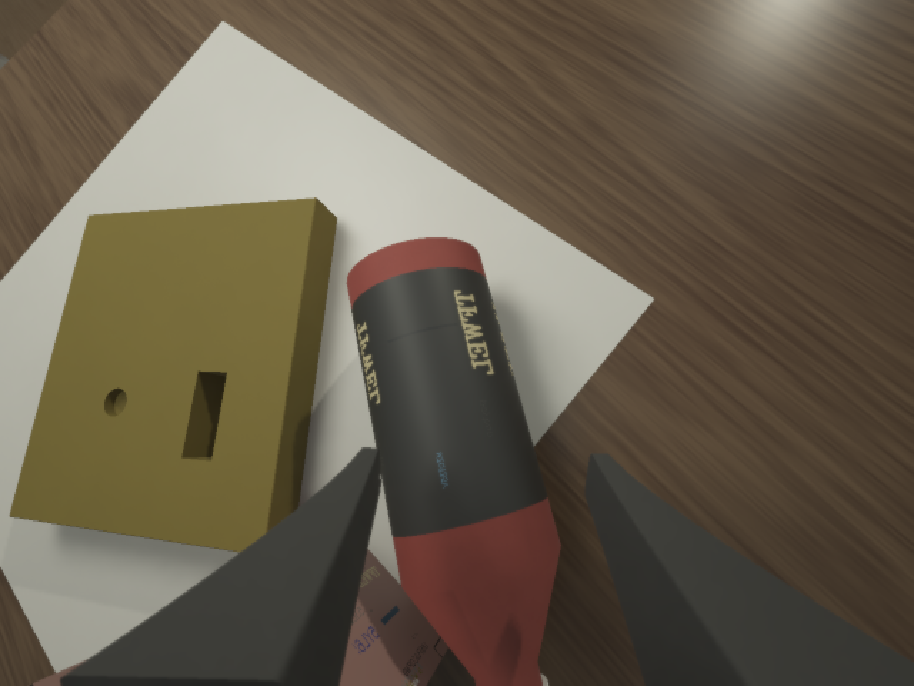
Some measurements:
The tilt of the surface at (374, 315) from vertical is 66 degrees.
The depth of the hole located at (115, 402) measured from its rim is 0.006 metres.
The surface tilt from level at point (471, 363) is 39 degrees.
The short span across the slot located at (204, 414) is 0.020 metres.
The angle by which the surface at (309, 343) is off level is 90 degrees.
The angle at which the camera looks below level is 71 degrees.
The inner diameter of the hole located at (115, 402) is 0.017 metres.
